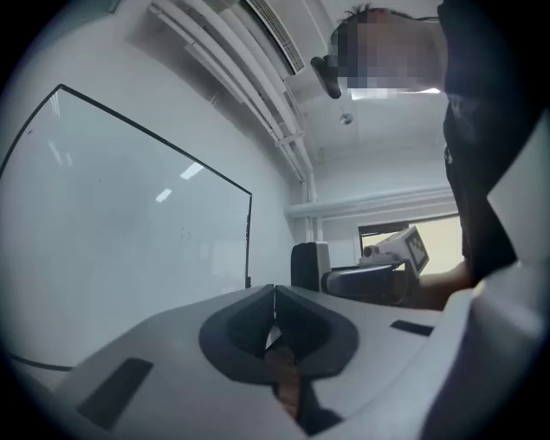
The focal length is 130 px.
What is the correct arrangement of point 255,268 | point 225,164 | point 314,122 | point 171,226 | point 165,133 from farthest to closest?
point 314,122
point 255,268
point 225,164
point 165,133
point 171,226

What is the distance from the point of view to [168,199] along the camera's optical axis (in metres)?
0.45

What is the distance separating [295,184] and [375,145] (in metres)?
1.96

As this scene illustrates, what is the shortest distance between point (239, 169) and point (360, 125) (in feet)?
7.68

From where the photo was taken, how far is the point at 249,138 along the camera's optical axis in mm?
1601

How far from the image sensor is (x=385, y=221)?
1.93 m

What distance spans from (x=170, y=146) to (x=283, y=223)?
73.83 inches

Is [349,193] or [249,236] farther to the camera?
[349,193]

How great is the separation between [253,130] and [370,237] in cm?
261.1

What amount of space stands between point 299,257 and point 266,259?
1531mm

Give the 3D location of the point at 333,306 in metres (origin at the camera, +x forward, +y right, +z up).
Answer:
(0.066, 0.035, -0.051)

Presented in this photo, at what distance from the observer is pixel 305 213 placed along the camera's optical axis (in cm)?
216.3

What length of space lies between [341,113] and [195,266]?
2781mm

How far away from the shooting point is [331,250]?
2161mm

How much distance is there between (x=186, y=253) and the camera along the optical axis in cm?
49.5

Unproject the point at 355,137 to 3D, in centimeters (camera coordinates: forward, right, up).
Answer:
(209.6, 159.1, 164.5)

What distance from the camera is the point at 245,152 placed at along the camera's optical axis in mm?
1490

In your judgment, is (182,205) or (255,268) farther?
(255,268)

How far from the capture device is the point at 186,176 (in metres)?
0.54

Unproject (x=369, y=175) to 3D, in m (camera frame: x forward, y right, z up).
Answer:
(2.133, 1.820, 0.866)

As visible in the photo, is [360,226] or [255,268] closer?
[255,268]

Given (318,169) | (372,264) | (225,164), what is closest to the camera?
(372,264)

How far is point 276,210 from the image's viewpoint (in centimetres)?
202.8
